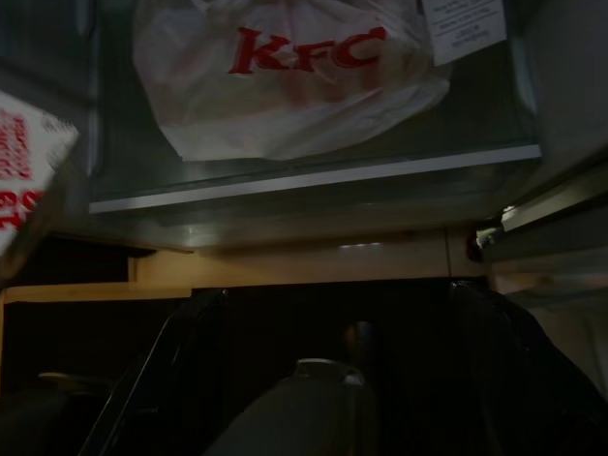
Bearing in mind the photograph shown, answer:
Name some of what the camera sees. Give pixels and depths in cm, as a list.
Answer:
- KFC bag (287,76): 26.9 cm

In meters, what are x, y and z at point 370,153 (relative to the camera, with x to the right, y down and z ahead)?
(0.055, -0.062, 0.326)

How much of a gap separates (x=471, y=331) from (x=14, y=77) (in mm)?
378

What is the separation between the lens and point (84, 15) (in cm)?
38.8

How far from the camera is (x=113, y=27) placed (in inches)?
15.62

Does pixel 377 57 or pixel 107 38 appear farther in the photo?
pixel 107 38

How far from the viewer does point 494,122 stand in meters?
0.311

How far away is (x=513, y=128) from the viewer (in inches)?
12.12

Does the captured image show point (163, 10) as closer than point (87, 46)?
Yes

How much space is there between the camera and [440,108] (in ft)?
1.035

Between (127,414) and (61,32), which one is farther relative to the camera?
(61,32)

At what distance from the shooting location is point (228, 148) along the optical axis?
0.333 meters

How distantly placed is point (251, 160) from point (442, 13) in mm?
184

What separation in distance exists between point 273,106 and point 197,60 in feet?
0.210

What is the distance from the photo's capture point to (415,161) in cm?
31.6

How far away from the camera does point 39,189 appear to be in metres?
0.330

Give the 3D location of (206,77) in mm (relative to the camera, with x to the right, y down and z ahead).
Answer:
(-69, -105, 273)

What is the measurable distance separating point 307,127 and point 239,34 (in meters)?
0.091
